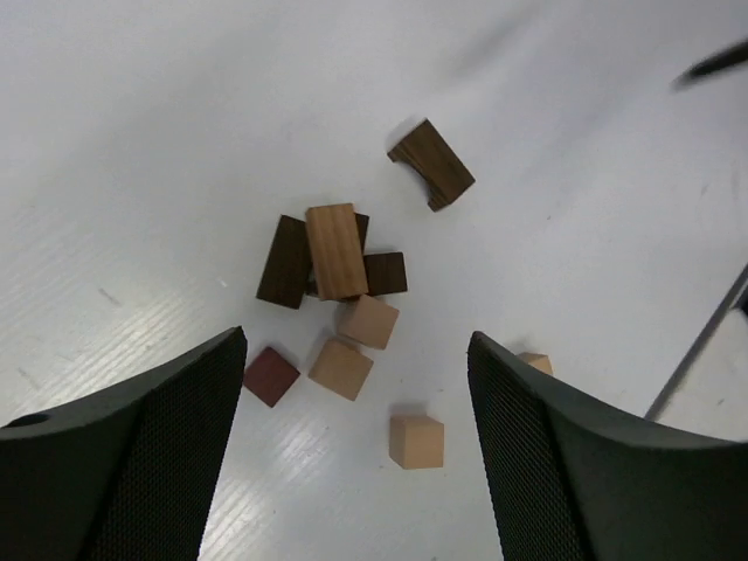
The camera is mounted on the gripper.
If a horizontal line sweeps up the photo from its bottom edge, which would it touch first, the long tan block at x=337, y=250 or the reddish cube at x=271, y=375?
the reddish cube
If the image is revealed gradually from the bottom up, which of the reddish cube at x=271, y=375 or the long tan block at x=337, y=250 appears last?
the long tan block
